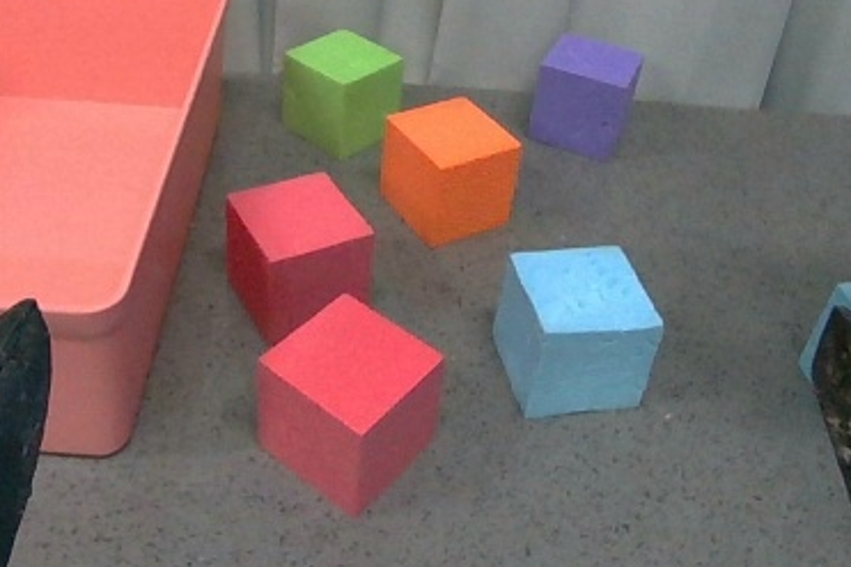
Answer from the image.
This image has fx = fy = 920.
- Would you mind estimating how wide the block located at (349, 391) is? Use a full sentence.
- Side to side, the width of the block located at (349, 391) is about 8.1 centimeters.
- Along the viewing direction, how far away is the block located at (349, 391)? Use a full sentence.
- The block located at (349, 391) has a depth from the camera of 38.6 centimeters.
